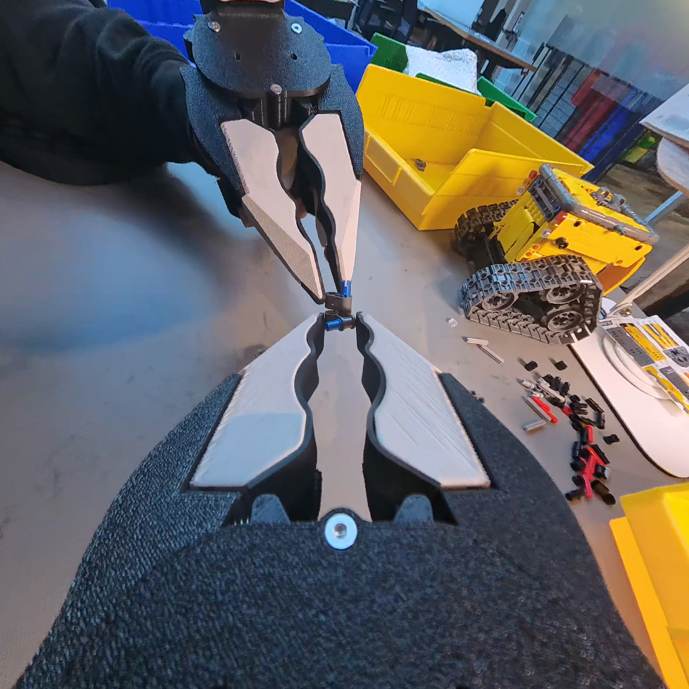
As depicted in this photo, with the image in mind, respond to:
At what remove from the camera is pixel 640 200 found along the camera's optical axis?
368.7 cm

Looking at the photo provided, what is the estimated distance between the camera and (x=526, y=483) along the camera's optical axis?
2.49 inches

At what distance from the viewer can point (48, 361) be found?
160mm

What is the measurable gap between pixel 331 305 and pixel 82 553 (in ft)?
0.503

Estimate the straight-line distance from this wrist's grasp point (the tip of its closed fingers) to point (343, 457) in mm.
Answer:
88

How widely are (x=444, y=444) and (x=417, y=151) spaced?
55.8 centimetres

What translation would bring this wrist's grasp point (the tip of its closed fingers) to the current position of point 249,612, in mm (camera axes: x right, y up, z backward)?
(-14, -54, 110)

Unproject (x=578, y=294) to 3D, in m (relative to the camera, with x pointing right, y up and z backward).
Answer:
(0.218, 0.046, -0.270)

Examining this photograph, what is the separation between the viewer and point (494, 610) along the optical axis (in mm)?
43

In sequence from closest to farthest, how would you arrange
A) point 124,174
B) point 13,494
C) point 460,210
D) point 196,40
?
1. point 13,494
2. point 196,40
3. point 124,174
4. point 460,210

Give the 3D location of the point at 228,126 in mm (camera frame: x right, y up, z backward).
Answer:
(-60, 112, -148)

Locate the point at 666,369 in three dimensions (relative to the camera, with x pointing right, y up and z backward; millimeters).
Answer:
(365, -28, -327)

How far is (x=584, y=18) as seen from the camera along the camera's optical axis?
3543 millimetres

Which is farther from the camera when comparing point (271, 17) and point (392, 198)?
point (392, 198)

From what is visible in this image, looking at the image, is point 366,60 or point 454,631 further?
point 366,60

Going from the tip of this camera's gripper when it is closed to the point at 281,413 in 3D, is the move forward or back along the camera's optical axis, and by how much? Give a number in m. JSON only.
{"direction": "back", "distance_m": 0.073}

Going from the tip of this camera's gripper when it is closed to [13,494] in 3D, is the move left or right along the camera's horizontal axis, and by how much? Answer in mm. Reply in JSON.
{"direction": "left", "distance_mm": 145}

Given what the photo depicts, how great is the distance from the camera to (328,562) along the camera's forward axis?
1.88 inches

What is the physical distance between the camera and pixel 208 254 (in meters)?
0.241

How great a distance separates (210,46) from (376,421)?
202 mm

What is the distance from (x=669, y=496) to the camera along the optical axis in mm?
167

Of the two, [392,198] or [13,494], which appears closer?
[13,494]

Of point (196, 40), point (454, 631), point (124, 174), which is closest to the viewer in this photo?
point (454, 631)

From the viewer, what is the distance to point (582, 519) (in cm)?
20.2

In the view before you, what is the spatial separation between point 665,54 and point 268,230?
5191mm

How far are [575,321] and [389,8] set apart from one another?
4.515 metres

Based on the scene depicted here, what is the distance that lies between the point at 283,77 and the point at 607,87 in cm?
543.9
